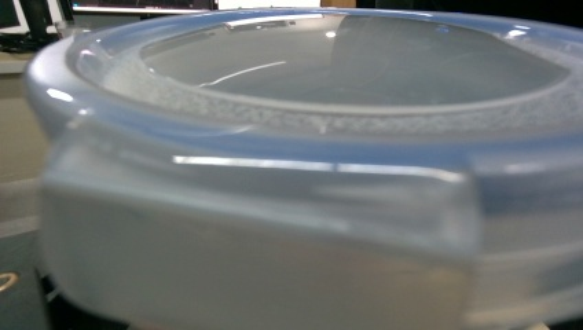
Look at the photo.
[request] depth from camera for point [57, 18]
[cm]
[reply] about 126 centimetres
